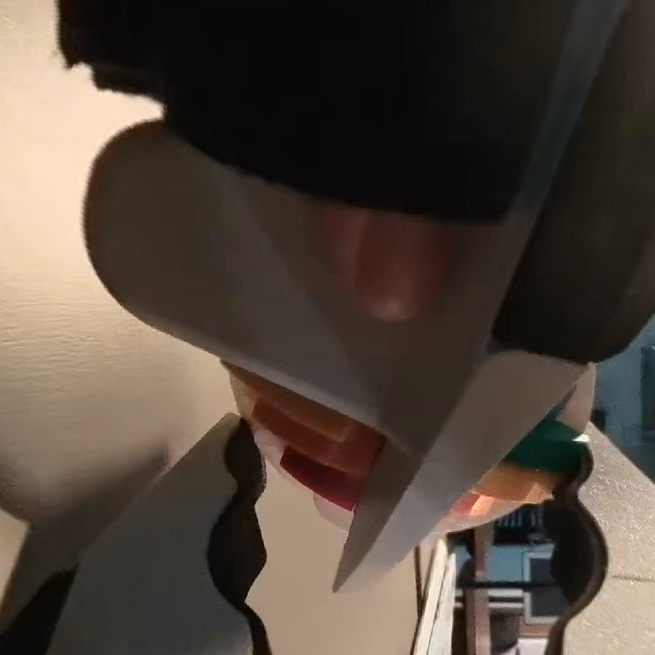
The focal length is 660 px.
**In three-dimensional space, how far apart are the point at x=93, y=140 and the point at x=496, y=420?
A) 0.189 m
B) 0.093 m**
B

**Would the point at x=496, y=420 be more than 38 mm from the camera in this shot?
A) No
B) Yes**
B

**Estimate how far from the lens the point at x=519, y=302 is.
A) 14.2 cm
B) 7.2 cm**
B

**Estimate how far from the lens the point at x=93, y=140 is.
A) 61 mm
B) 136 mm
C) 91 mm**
B

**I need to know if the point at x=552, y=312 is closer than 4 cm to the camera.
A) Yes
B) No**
B

